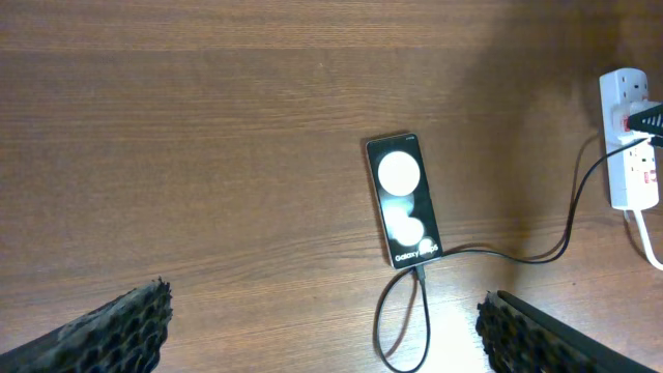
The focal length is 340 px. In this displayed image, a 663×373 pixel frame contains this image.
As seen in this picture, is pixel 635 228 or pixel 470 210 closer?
pixel 470 210

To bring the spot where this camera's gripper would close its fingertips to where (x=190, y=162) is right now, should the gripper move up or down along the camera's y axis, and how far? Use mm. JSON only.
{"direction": "up", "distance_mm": 63}

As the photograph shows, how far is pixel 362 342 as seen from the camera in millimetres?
418

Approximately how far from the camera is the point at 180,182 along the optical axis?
0.38m

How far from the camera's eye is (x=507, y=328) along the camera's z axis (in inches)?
3.43

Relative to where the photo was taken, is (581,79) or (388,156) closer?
(388,156)

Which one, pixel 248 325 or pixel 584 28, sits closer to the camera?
pixel 248 325

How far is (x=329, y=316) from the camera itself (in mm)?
411

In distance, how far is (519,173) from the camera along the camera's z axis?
1.554 feet

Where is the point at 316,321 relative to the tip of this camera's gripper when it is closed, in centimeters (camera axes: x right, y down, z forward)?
(-1.8, 13.0, 31.3)

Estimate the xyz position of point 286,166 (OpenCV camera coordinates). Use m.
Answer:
(-0.056, -0.025, 0.409)

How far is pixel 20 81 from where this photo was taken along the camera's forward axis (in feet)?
1.17

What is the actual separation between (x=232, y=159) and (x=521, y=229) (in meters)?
0.40

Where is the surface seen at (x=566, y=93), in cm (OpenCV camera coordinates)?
(34.8, -13.9, 49.6)

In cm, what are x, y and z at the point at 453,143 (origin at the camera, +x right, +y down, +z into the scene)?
(16.4, -5.9, 45.5)

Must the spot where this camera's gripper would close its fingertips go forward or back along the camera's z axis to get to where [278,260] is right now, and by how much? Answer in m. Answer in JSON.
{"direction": "forward", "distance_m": 0.307}

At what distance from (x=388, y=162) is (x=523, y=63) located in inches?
10.21

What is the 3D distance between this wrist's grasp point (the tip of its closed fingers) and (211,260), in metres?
0.33

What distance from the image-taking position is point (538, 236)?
1.562 feet

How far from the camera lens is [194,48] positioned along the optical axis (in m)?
0.39

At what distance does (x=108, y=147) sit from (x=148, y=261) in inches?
5.29

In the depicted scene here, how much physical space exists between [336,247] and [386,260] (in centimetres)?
6.9

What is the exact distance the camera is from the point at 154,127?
381 mm

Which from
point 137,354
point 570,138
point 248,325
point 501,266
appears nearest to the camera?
point 137,354

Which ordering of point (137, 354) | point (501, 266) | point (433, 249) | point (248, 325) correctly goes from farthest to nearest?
1. point (501, 266)
2. point (433, 249)
3. point (248, 325)
4. point (137, 354)

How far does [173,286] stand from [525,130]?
19.93 inches

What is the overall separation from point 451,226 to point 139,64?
0.43 metres
